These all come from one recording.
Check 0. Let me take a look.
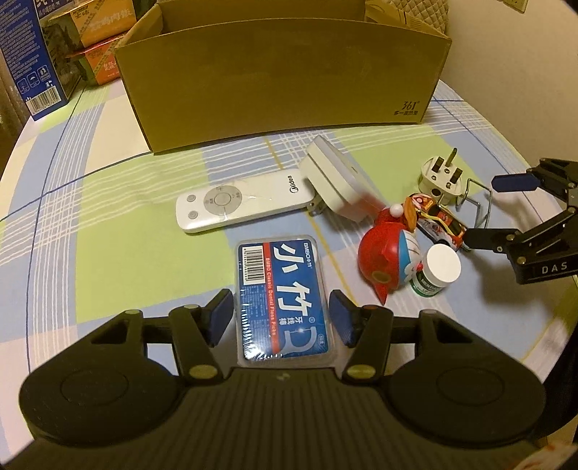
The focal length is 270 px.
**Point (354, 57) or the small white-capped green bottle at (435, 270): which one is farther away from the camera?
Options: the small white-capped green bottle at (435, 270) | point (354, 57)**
point (354, 57)

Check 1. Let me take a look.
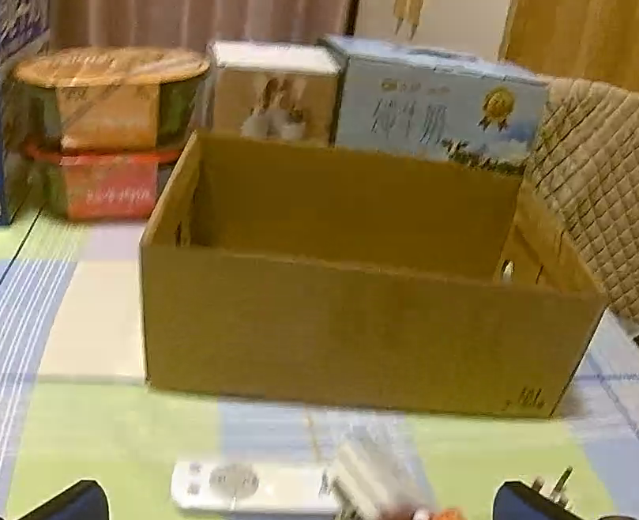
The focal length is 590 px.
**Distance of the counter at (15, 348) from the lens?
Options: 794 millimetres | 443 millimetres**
443 millimetres

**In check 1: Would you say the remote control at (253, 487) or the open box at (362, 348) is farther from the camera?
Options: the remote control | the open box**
the open box

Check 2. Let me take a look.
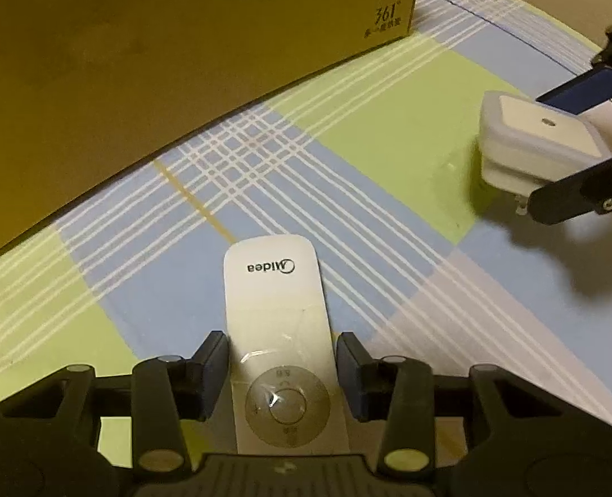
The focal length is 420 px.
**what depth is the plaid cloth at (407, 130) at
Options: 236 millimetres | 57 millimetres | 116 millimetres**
236 millimetres

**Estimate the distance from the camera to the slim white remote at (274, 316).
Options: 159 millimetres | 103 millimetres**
159 millimetres

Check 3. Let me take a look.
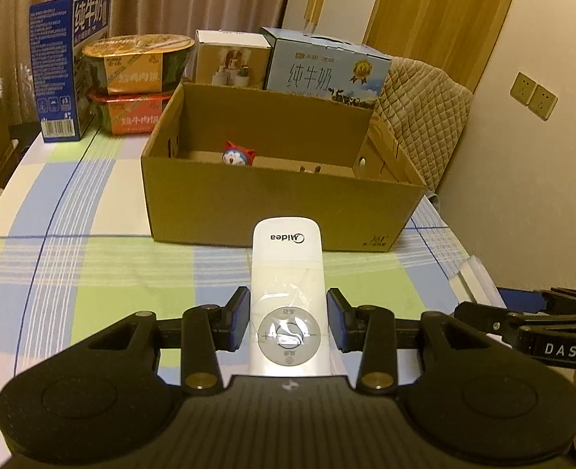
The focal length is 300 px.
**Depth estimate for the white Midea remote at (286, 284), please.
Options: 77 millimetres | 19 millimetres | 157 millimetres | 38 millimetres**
157 millimetres

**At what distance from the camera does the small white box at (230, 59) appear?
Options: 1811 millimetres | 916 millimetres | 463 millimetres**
463 millimetres

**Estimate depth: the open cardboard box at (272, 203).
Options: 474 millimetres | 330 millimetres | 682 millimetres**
330 millimetres

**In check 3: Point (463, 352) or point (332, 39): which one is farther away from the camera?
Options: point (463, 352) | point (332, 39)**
point (332, 39)

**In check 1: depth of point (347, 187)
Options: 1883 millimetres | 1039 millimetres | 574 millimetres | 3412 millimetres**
574 millimetres

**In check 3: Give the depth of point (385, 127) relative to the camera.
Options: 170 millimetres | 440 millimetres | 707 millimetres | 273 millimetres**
440 millimetres

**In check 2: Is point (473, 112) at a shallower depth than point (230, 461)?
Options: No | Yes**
No

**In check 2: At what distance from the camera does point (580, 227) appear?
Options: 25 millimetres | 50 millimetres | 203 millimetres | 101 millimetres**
203 millimetres

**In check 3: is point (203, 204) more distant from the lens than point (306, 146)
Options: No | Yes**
No

